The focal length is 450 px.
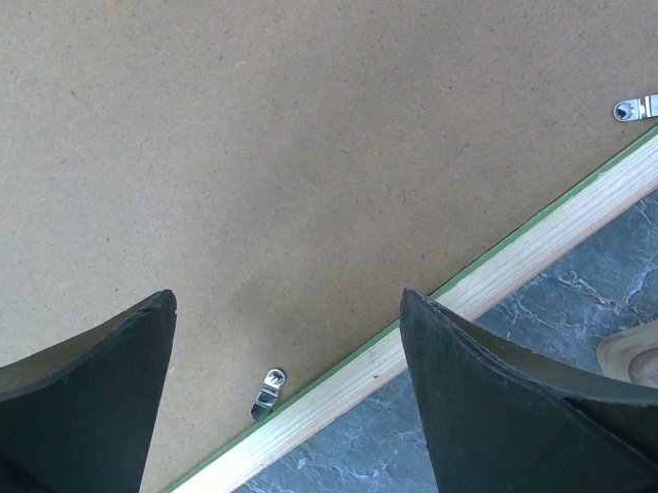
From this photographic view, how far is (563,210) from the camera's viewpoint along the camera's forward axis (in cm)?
16.3

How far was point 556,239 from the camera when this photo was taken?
163 millimetres

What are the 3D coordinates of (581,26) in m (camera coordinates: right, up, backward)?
(0.092, 0.081, -0.170)

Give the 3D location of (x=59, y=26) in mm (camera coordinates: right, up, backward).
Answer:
(-116, 95, -180)

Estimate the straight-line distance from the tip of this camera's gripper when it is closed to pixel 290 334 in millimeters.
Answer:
40

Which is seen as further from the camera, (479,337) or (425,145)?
(425,145)

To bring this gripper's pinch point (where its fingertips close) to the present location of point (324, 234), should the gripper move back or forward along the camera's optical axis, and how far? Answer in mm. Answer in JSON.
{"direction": "forward", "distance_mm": 32}

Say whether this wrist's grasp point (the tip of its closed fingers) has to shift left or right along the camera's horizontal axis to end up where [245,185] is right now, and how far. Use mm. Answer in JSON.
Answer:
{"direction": "left", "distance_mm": 20}

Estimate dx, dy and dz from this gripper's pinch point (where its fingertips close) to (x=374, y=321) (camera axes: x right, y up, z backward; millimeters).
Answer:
(33, -13, -32)

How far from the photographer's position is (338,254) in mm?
181

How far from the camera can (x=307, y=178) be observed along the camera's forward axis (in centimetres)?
18.0

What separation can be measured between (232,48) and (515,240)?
0.132 m

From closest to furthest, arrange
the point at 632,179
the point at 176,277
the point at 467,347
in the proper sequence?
the point at 467,347
the point at 632,179
the point at 176,277

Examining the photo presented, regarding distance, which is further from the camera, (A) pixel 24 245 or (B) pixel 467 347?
(A) pixel 24 245

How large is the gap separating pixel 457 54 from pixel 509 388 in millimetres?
137

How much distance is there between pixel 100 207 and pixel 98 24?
7.8 cm

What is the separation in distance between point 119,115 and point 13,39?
0.197 ft

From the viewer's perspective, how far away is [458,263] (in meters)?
0.177

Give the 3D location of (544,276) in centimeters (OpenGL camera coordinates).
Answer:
(8.7, -1.2, -18.8)

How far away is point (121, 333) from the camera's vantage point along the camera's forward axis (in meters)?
0.099

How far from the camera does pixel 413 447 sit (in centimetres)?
19.6

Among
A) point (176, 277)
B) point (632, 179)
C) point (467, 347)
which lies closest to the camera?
point (467, 347)

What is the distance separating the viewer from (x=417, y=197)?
6.99 inches

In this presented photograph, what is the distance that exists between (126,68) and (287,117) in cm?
7.2

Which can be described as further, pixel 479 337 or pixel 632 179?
pixel 632 179

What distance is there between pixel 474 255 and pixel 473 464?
0.097 m

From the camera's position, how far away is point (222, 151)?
7.13 inches
